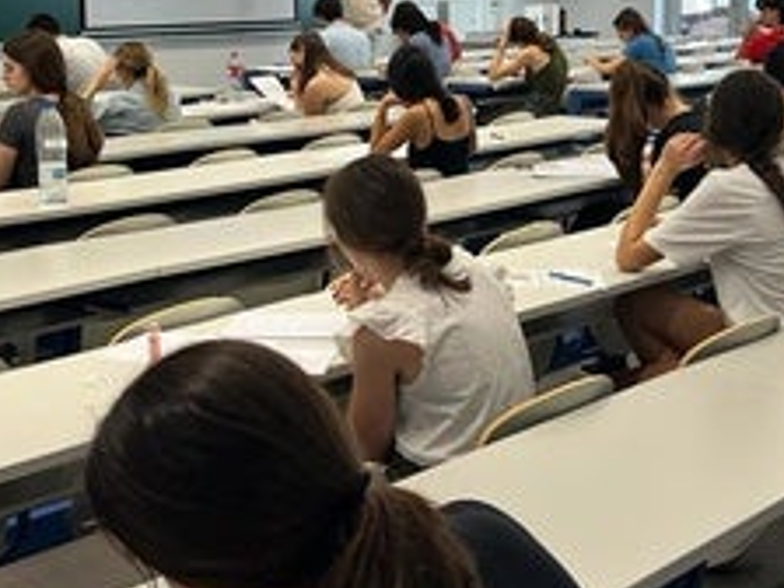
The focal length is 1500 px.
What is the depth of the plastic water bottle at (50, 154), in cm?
531.6
